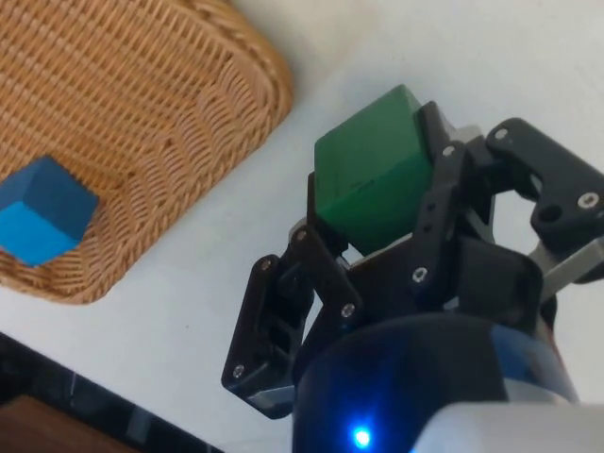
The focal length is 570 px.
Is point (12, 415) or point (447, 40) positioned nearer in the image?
point (447, 40)

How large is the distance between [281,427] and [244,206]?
36.4cm

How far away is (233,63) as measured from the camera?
343 millimetres

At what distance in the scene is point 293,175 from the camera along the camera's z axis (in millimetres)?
419

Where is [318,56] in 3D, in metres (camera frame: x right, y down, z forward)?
(0.009, -0.110, 0.350)

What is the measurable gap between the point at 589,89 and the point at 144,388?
1.784ft

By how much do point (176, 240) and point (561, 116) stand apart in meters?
0.304

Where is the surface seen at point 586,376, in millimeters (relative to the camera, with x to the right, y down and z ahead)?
(276, 136, 566)

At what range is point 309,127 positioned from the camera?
0.388 m

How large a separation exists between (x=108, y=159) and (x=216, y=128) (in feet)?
0.336

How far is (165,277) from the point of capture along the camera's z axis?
0.518m

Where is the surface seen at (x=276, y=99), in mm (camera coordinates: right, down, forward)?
(-15, -73, 307)

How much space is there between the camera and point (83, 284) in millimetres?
454

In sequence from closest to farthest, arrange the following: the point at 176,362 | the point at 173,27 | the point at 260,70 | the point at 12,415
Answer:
the point at 260,70 < the point at 173,27 < the point at 176,362 < the point at 12,415

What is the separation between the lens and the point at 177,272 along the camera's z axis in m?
0.510

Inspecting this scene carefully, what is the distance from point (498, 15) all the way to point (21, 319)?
51.7cm

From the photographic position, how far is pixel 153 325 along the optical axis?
0.572 m

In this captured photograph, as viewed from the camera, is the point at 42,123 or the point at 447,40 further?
the point at 42,123

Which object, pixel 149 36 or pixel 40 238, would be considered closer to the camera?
pixel 149 36

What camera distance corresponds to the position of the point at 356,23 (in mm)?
333

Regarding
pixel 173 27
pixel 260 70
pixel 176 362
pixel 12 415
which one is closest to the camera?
pixel 260 70

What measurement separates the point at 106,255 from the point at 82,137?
9.1cm

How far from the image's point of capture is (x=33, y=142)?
399mm
